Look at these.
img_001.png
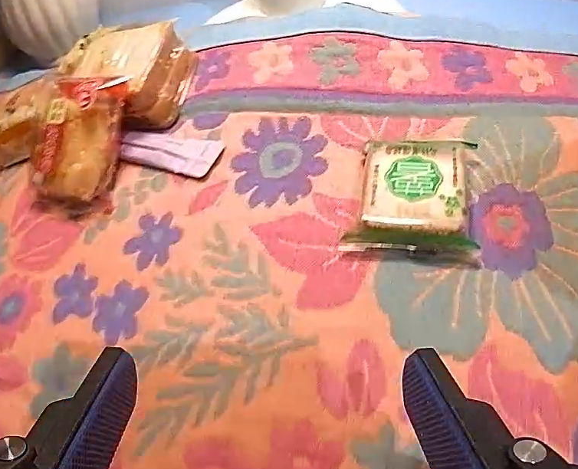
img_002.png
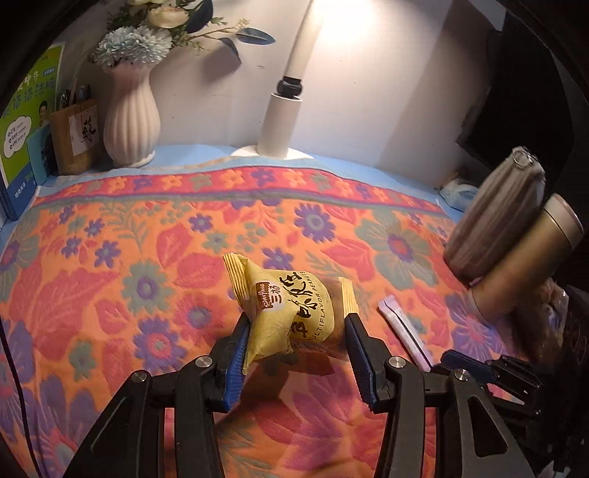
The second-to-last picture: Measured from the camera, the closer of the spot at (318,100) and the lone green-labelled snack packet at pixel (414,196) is the lone green-labelled snack packet at pixel (414,196).
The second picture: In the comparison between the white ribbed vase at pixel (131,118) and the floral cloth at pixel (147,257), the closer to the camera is the floral cloth.
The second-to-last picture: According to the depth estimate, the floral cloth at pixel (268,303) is 19.0 cm from the camera.
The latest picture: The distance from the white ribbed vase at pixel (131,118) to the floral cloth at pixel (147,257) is 20.9 cm.
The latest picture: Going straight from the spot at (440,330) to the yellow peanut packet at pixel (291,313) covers 18.9 cm.
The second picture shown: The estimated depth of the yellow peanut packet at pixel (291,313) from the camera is 10.0 cm.
